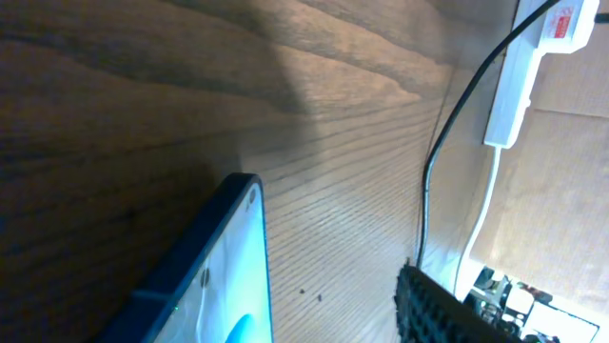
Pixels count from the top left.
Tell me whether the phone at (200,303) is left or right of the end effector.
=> left
